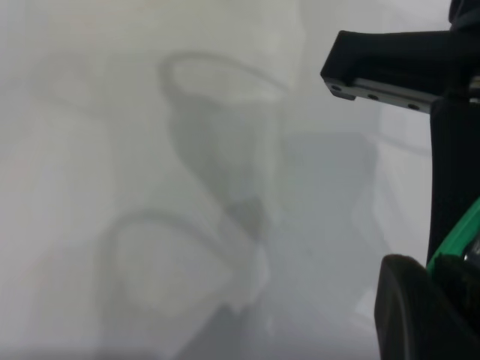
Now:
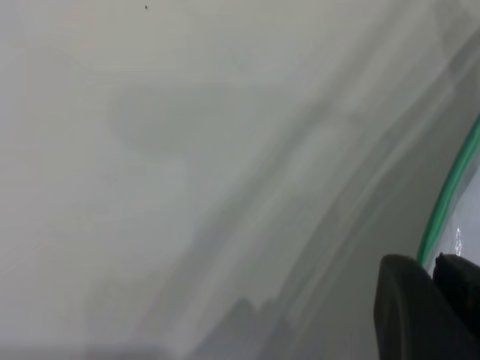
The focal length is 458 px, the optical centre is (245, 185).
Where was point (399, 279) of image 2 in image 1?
on the gripper
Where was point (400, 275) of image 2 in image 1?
on the gripper
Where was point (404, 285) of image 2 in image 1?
on the gripper
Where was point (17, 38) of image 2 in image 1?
out of view
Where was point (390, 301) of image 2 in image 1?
on the gripper
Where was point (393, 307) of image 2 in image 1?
on the gripper
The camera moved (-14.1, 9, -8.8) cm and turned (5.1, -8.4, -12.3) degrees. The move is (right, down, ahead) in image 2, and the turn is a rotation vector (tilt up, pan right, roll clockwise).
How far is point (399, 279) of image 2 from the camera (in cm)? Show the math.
Same point in image 1: it moves with the camera, so can't triangulate
Depth ≈ 11.7 cm
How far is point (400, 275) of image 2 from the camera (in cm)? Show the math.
Same point in image 1: it moves with the camera, so can't triangulate
Depth ≈ 11.7 cm
